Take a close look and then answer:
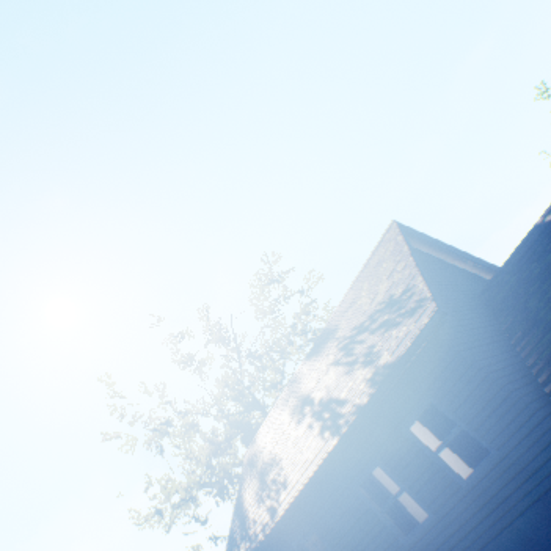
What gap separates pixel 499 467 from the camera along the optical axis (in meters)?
9.85

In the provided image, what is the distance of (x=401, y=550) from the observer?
36.0 ft

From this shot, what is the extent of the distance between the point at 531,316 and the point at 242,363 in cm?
2107

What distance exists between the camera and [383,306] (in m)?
13.5

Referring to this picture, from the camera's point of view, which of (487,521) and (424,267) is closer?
(487,521)

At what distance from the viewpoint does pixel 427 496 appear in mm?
10657

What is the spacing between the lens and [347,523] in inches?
464

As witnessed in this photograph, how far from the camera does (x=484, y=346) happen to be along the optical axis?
11.5 meters

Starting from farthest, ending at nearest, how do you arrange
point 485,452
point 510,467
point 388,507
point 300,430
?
1. point 300,430
2. point 388,507
3. point 485,452
4. point 510,467

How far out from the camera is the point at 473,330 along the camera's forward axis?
1213 centimetres

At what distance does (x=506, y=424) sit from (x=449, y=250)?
8.29 m

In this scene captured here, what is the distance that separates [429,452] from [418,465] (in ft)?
1.38

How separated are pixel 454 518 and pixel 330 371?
5561 millimetres

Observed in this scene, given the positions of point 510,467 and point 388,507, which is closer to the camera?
point 510,467

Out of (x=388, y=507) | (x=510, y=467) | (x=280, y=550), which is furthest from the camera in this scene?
(x=280, y=550)

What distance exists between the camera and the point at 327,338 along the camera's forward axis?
1732cm

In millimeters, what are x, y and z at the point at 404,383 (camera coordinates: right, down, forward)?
(2712, 2418, 11074)

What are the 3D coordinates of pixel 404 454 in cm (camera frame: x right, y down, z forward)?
(275, 397, 1101)

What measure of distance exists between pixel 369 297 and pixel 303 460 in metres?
5.05

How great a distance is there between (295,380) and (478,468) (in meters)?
9.09

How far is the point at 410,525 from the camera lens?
11.2 m

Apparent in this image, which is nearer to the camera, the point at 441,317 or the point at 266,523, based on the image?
the point at 441,317

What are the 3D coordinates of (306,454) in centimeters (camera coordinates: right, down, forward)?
(81, 487, 1321)
